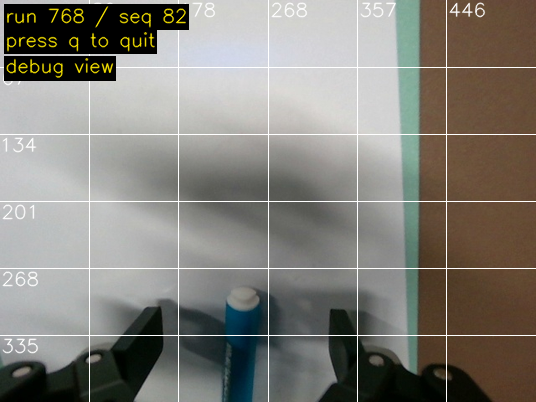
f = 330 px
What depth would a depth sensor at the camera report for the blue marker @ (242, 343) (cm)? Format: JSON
{"result_cm": 15.1}

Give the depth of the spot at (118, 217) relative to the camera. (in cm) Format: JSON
{"result_cm": 15.3}

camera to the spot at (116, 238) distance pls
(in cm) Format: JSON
{"result_cm": 15.5}

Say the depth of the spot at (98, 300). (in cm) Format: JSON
{"result_cm": 16.2}

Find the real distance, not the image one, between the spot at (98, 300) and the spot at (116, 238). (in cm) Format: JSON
{"result_cm": 3.5}

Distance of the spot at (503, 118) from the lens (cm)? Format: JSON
{"result_cm": 14.3}

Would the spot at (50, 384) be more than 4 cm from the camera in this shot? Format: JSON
{"result": true}

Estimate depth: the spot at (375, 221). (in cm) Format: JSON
{"result_cm": 15.1}

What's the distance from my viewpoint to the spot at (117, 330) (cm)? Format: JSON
{"result_cm": 16.4}

